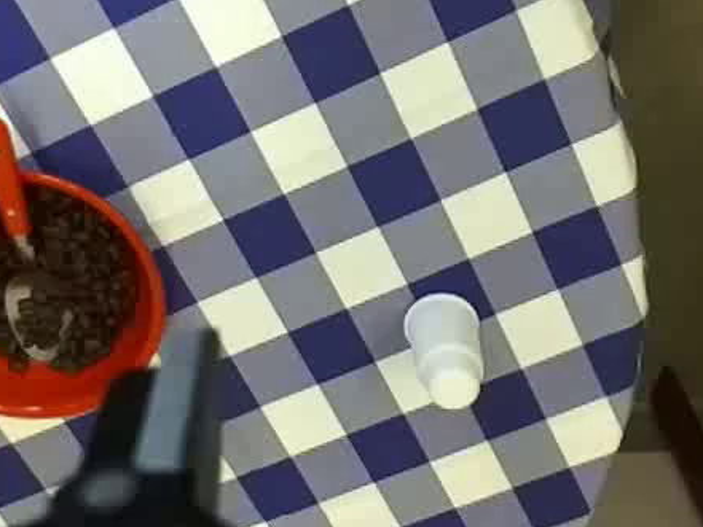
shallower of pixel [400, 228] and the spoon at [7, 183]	the spoon at [7, 183]
